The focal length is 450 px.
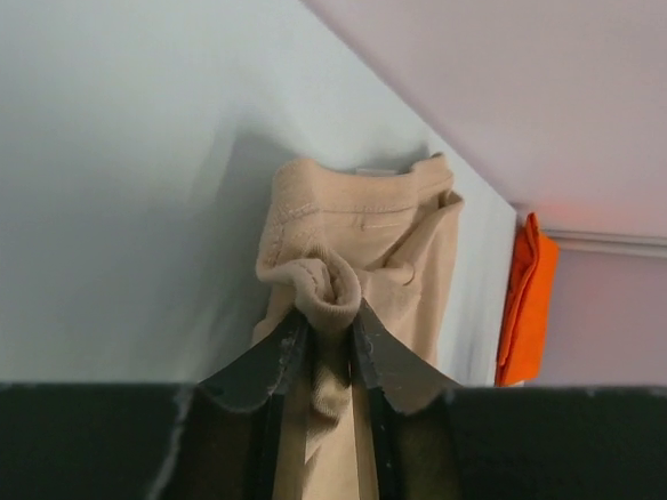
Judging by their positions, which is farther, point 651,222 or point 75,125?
point 651,222

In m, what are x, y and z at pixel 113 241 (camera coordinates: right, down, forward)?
(-0.056, -0.002, 0.112)

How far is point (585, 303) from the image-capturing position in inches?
28.53

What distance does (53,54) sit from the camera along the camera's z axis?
3.80 inches

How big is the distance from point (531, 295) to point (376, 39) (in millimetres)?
468

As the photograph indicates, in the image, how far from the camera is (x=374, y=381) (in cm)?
7.8

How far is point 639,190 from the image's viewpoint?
395 mm

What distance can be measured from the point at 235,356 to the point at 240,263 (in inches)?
1.28

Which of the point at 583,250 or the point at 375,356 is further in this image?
the point at 583,250

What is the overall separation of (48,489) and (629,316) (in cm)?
82.4

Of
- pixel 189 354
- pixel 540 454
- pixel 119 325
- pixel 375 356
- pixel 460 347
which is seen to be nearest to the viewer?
pixel 540 454

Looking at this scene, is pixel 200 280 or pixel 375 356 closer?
pixel 375 356

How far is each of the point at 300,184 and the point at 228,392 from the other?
0.290 ft

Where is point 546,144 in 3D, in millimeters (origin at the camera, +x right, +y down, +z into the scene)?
(141, -70, 294)

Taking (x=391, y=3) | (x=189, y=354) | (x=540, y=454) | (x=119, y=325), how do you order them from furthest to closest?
1. (x=391, y=3)
2. (x=189, y=354)
3. (x=119, y=325)
4. (x=540, y=454)

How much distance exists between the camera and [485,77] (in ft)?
0.679

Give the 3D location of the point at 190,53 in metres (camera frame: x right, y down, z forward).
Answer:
(-0.041, -0.056, 0.126)

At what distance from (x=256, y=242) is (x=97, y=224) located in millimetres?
57

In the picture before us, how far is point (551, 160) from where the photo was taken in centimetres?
33.0

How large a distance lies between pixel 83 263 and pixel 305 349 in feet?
0.187

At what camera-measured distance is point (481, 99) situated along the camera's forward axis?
0.766 feet

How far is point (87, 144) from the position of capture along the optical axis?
104 mm

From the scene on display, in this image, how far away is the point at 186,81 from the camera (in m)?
0.126
